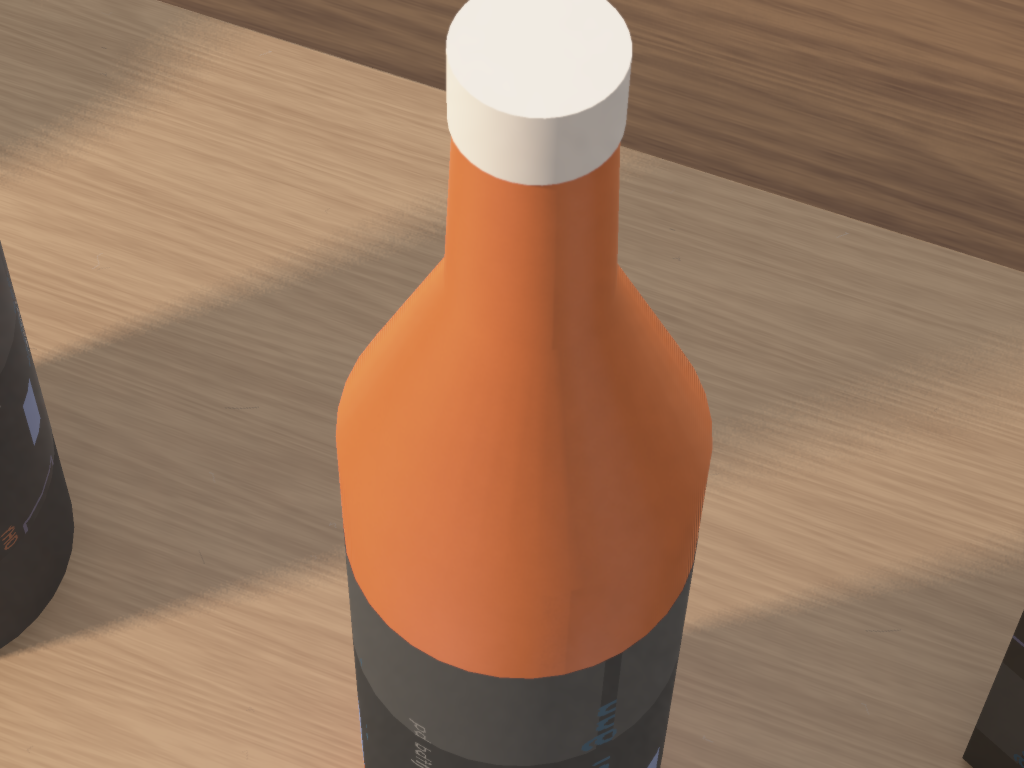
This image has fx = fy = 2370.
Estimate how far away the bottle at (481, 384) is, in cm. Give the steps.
Actual size: about 7.1 cm
Edges: (345, 384), (701, 384)
Apparent size = 701 - 345 = 356 px
Depth = focal length * actual size / apparent size = 2370 * 7.1 / 356 = 47.3 cm
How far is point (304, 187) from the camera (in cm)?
74.7
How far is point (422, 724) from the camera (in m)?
0.520
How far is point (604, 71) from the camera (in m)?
0.379
